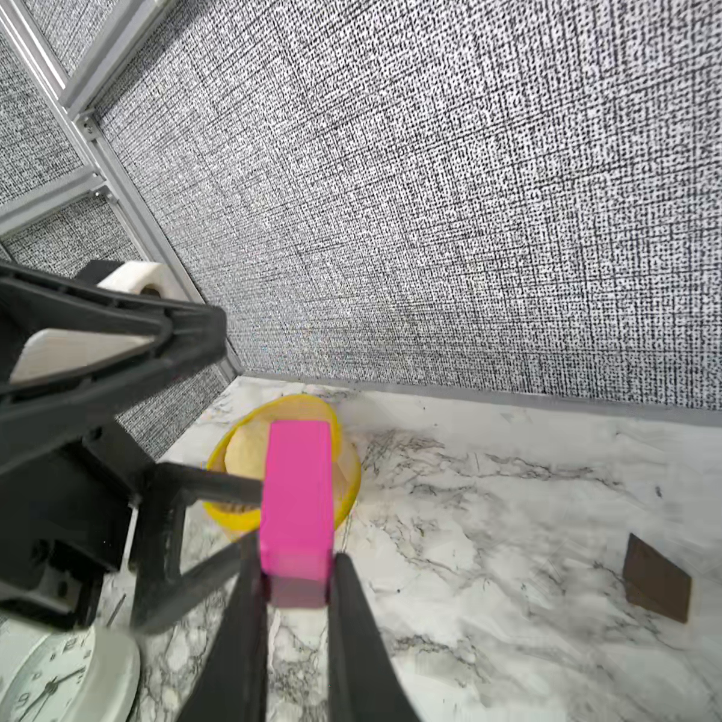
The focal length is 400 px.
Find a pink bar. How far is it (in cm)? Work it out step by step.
Location: (295, 499)
Edge pixels: (260, 513), (333, 515)
Apparent size = sqrt((333 - 260)^2 + (515 - 513)^2) = 73 px
True size ≈ 1.5 cm
Distance = focal length * true size / apparent size = 400 * 1.5 / 73 = 8.2 cm
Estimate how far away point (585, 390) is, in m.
0.396
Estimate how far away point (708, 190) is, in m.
0.271
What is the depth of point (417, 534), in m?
0.348
